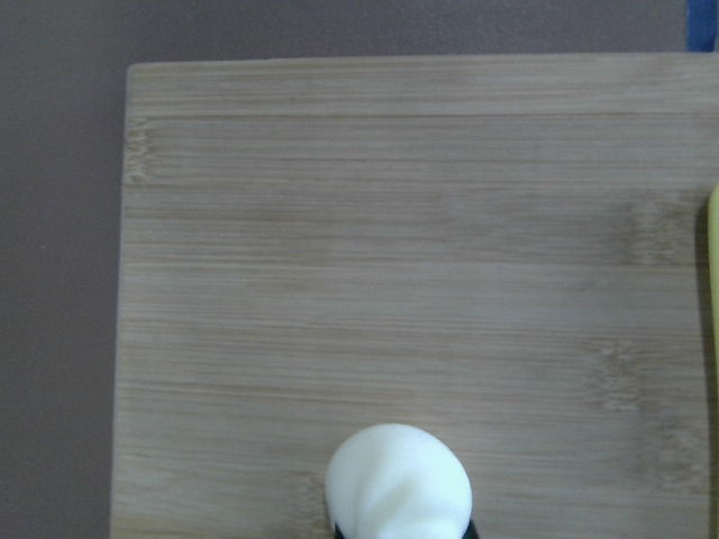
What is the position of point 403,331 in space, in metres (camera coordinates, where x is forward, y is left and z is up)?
(0.167, -0.014, -0.021)

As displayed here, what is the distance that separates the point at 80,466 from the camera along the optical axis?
0.183m

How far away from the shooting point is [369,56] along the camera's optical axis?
171 mm

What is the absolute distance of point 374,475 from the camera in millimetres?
144

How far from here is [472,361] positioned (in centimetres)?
16.4

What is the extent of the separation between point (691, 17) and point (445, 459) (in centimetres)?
16.2

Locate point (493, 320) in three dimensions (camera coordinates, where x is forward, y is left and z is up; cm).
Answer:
(16.4, -4.2, -1.7)

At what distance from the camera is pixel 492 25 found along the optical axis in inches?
6.83

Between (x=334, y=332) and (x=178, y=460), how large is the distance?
0.069 metres

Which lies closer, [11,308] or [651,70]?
[651,70]

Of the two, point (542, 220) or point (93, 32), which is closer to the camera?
point (542, 220)

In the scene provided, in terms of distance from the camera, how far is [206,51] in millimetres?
184

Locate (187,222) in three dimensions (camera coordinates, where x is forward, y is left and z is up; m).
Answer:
(0.177, 0.059, 0.015)

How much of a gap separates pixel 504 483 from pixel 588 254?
7.6cm

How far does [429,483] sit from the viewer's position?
0.461ft

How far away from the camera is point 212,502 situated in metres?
0.173

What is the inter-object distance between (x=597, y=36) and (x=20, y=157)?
20.5cm

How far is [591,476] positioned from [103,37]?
0.221 m

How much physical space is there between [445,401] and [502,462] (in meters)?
0.025

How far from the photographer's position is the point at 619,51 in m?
0.169

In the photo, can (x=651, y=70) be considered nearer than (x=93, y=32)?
Yes
